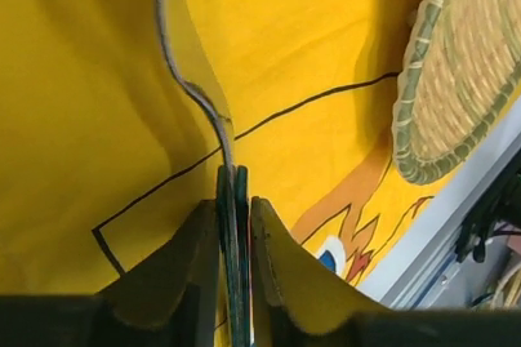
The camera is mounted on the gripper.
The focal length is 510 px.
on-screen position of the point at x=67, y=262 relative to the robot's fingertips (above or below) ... below
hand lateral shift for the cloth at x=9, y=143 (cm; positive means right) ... -4
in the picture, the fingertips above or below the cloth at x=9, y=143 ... below
